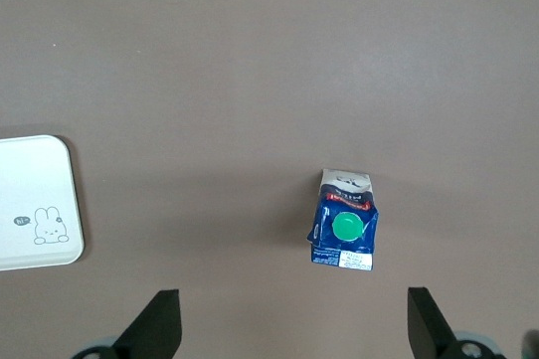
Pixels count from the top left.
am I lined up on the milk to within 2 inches No
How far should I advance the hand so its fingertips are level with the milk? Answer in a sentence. In the pointing direction, the distance still to close between the jaws and the milk is 10.4 inches.
